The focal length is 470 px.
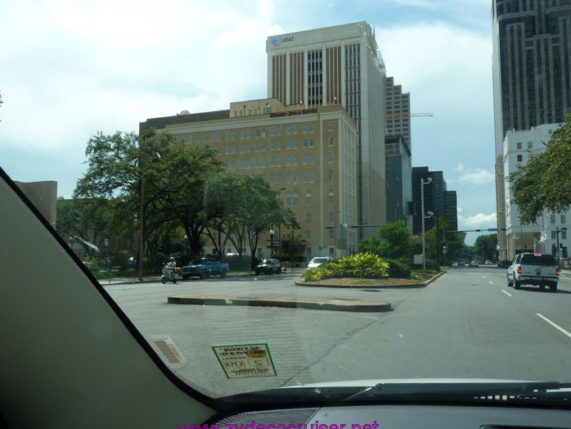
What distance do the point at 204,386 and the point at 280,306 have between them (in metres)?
1.96

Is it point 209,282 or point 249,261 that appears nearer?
point 209,282

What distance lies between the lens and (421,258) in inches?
785

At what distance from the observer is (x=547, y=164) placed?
33712 millimetres

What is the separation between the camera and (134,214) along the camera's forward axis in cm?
322

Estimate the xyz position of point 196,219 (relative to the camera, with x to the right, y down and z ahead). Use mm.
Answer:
(-830, 41, 4414)

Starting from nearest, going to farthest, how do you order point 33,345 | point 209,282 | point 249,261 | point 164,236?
point 33,345, point 164,236, point 209,282, point 249,261

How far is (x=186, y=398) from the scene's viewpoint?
96.2 inches

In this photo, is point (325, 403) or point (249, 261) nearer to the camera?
point (325, 403)

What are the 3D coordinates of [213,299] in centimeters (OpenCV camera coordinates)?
(-60, 71, 396)

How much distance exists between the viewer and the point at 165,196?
3.58 metres

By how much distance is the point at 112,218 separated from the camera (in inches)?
116

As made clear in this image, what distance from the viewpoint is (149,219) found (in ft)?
11.0

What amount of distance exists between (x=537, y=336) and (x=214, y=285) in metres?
5.42

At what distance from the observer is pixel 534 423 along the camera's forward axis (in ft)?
6.79

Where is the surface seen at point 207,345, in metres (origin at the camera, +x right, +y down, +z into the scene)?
(-0.51, 0.85, 3.07)

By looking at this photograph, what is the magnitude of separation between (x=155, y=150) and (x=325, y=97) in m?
6.63

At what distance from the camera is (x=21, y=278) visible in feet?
5.80

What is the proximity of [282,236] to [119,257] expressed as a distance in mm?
8380

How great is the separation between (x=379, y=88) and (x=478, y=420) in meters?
11.1

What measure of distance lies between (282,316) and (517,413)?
2.23m

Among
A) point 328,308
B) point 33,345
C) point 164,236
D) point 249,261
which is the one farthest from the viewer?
point 249,261

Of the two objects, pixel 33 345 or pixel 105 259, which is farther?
pixel 105 259
